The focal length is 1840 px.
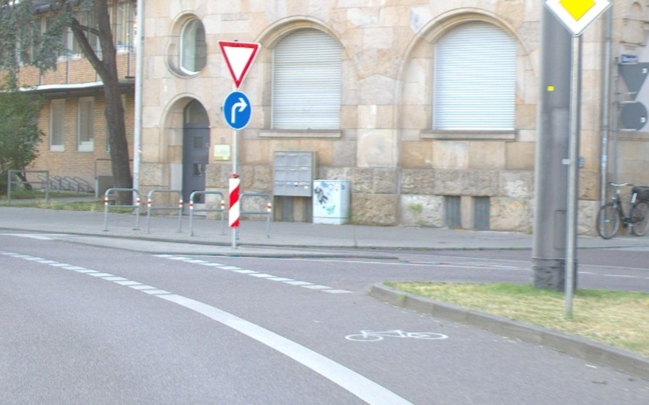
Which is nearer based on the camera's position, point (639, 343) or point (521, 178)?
point (639, 343)

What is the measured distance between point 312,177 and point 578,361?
1114 inches

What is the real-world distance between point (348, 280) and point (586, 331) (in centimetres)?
782

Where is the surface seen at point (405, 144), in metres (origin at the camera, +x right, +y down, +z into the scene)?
(1.75, -1.26, 39.98)

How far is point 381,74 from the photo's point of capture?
40425 millimetres

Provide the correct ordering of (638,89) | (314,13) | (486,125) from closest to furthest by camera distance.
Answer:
(638,89) < (486,125) < (314,13)

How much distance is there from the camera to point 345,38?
137 ft

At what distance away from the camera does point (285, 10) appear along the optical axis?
42.3 metres

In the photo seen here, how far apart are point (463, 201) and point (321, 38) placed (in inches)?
222

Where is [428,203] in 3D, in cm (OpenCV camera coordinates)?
(224, 1, 3964)

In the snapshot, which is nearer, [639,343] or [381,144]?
[639,343]

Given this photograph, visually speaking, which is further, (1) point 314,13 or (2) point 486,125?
(1) point 314,13

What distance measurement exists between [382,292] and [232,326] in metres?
4.37

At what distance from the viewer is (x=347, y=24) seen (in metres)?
41.0

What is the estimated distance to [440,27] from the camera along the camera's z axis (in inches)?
1548

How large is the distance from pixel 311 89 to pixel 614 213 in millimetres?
9011

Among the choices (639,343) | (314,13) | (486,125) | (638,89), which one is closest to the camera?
(639,343)

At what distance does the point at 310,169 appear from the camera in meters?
41.6

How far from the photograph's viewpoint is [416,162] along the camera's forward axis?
131ft

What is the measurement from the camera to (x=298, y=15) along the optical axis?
42.0m

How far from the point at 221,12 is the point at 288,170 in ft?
14.2

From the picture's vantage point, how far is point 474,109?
39.3 m

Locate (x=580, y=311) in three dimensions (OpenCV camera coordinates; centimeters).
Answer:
(231, 98, 1655)
